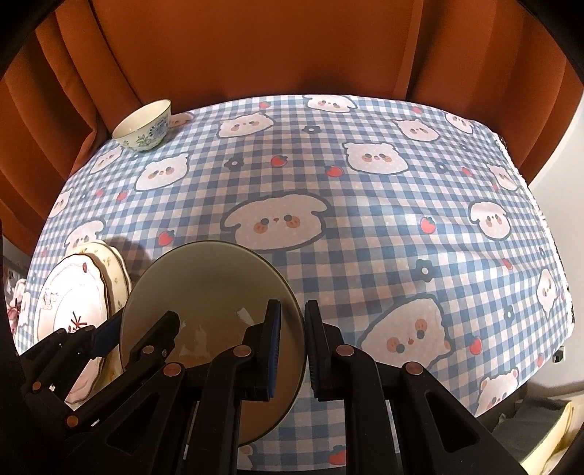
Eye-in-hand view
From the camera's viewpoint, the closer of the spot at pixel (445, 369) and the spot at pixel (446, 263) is the spot at pixel (445, 369).
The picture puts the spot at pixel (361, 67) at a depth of 32.5cm.
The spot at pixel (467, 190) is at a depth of 27.4cm.
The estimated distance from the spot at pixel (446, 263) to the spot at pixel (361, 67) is 40.1cm.
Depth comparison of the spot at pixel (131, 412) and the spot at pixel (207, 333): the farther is the spot at pixel (207, 333).
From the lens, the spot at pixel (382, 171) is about 28.5cm away.
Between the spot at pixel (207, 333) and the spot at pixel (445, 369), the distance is 22.7cm.
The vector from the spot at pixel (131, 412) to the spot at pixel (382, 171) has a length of 34.1cm.
